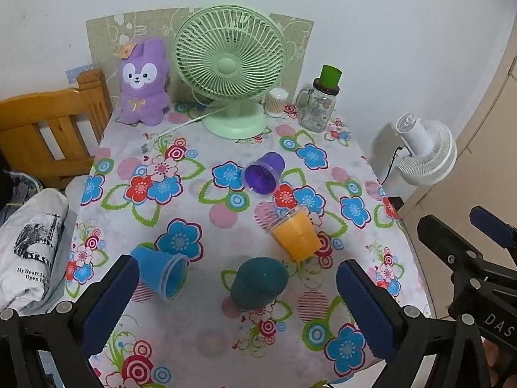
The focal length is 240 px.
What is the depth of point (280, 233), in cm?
38.7
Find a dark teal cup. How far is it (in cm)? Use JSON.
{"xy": [259, 283], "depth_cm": 26.8}
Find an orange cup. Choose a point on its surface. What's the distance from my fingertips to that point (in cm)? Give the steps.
Where the fingertips would meet: pixel (235, 250), depth ≈ 13.1 cm
Orange cup: pixel (296, 236), depth ≈ 37.7 cm
Ahead = object depth − fingertip depth = 37.7 − 13.1 = 24.6 cm
Right of the fingertips ≈ 9.9 cm
Down from the fingertips ≈ 4.4 cm
Total distance = √(ahead² + right² + down²) = √(24.6² + 9.9² + 4.4²) = 26.9 cm
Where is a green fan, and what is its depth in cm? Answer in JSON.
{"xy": [230, 68], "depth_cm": 38.9}
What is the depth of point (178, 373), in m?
0.268
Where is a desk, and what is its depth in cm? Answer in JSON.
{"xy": [195, 356], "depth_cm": 28.9}
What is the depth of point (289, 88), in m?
0.676
